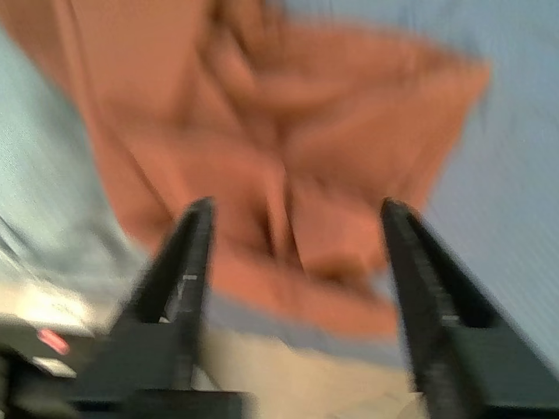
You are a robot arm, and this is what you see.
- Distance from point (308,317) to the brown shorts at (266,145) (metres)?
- Around 0.134 m
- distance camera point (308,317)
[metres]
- Around 0.286 m
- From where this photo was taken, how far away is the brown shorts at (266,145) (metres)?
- Around 0.276 m
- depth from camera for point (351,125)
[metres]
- Around 0.269 m
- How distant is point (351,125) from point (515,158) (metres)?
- Around 0.118 m
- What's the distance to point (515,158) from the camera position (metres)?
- Around 0.270 m
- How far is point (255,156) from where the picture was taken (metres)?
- Around 0.268 m
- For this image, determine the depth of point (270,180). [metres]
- Around 0.269 m
